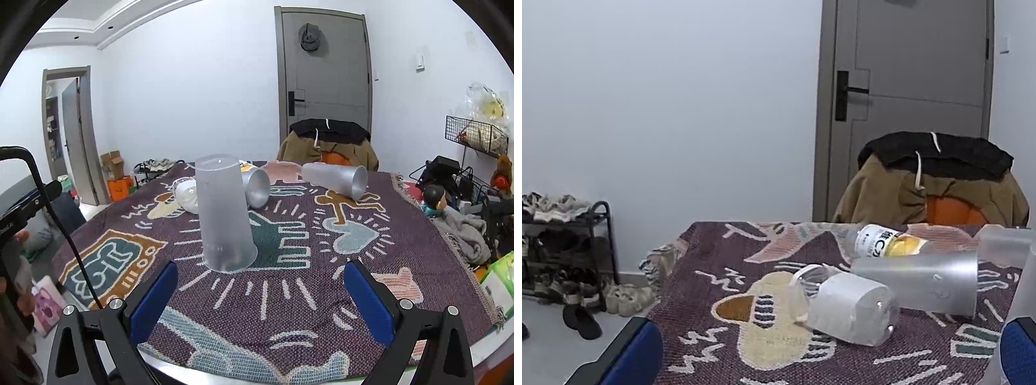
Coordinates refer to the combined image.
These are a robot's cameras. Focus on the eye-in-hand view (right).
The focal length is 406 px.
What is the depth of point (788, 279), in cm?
55.0
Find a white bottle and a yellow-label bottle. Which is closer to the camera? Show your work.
White bottle: pixel (852, 309), depth ≈ 38.2 cm
Yellow-label bottle: pixel (884, 239), depth ≈ 56.7 cm
Depths: 38.2 < 56.7
Answer: white bottle
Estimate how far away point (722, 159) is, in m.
1.849
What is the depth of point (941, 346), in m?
0.399
